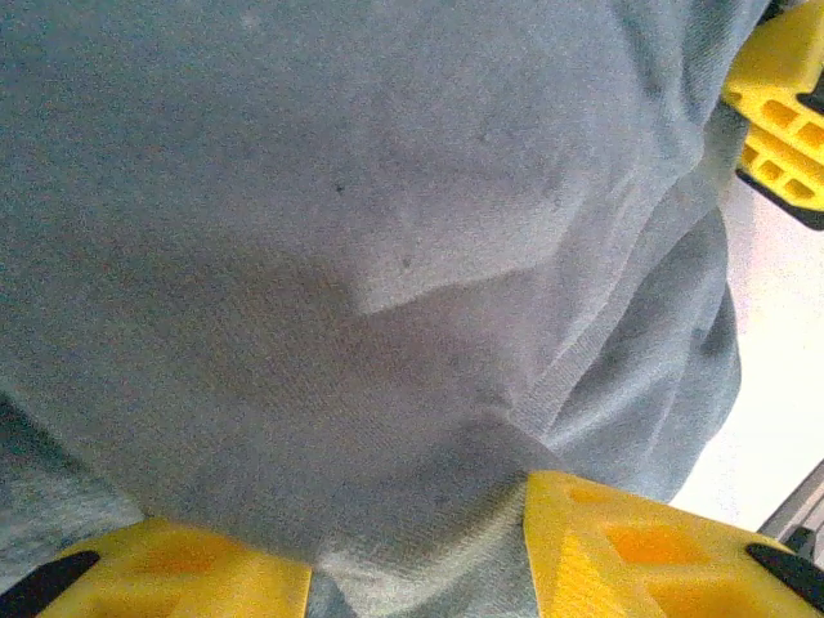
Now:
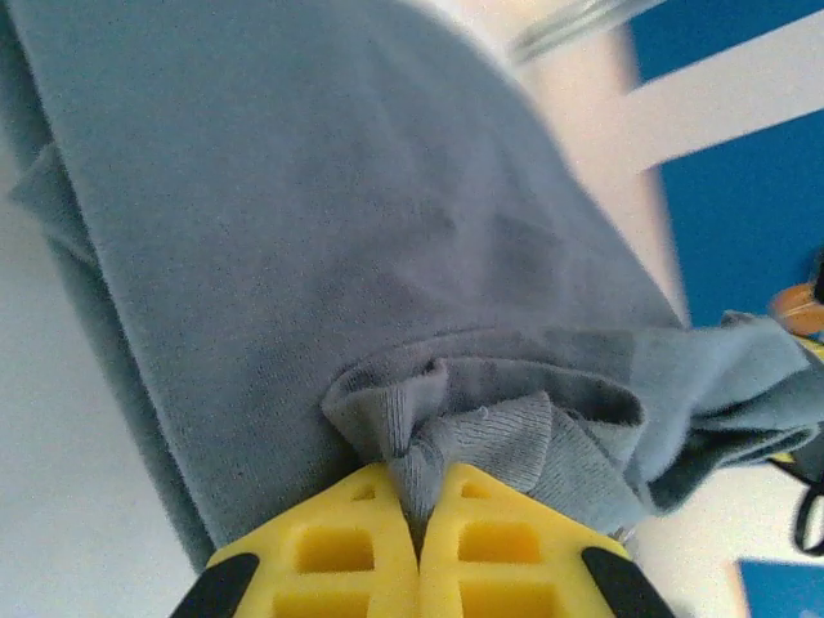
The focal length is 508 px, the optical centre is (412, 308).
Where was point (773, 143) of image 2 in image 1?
out of view
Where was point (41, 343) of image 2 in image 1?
out of view
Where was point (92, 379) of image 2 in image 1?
out of view
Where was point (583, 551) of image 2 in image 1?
on the gripper
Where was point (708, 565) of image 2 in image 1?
out of view
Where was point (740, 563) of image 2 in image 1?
out of view
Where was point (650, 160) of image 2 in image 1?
out of view
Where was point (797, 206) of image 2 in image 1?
out of view
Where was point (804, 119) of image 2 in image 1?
out of view
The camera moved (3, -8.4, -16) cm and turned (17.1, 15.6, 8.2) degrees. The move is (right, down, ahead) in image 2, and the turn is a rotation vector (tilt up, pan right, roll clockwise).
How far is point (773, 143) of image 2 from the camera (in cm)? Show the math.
Same point in image 1: out of view, so can't triangulate
Estimated depth ≈ 61.6 cm
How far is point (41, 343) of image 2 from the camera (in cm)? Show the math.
Same point in image 1: out of view, so can't triangulate
Estimated depth ≈ 19.9 cm
